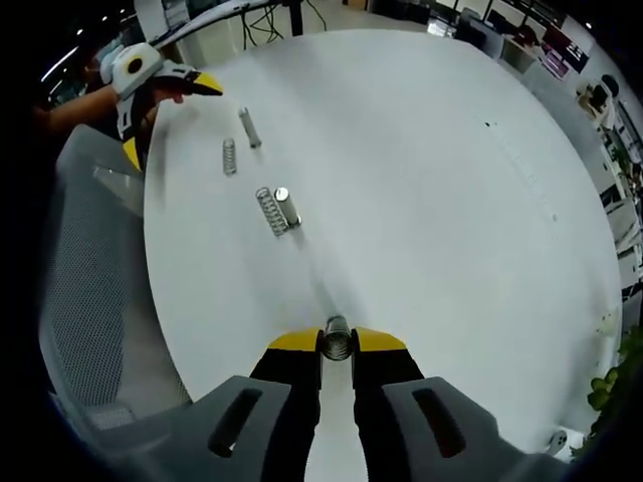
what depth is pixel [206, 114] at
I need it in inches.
10.6 in

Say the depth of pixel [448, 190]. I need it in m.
0.223 m

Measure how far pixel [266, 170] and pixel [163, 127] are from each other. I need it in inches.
11.2 in

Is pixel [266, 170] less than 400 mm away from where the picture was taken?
yes

